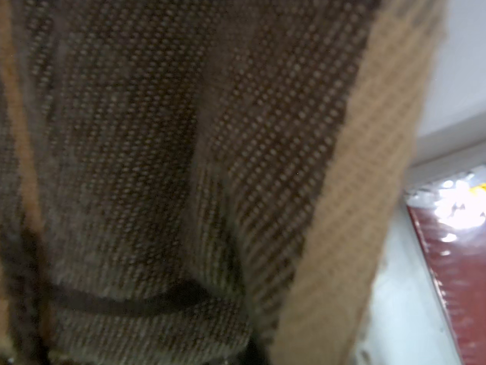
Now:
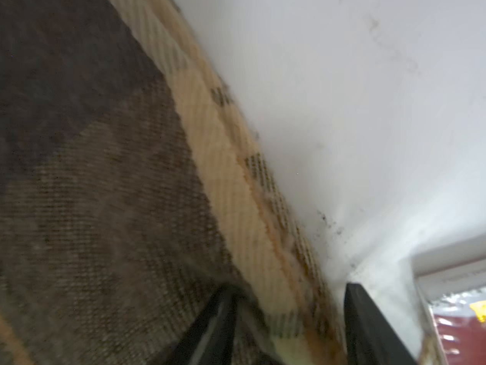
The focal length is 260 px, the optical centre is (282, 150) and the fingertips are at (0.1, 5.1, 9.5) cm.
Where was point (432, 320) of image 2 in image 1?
[411, 216]
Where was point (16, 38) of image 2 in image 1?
out of view
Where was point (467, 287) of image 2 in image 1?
[455, 170]
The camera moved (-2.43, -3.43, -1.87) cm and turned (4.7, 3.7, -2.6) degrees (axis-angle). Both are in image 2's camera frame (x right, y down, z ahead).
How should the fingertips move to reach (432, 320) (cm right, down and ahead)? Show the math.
Match in image 1: (411, 216)
Lens distortion: small, but non-square pixels can throw off triangulation
Depth by eye ≈ 10.1 cm
Right of the camera ≈ 5.9 cm
Down from the camera ≈ 6.2 cm
Offset = (right, down, depth) - fingertips = (5.9, 6.2, 10.1) - (0.1, 5.1, 9.5) = (5.8, 1.1, 0.6) cm
Would the fingertips close on that exact spot? no
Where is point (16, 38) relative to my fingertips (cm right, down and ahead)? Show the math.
Match in image 1: out of view, so can't triangulate
Depth by eye ≈ 9.2 cm
Right of the camera ≈ -9.5 cm
Down from the camera ≈ -3.7 cm
Offset = (right, down, depth) - fingertips = (-9.5, -3.7, 9.2) - (0.1, 5.1, 9.5) = (-9.6, -8.8, -0.3) cm
Would the fingertips close on that exact spot? no
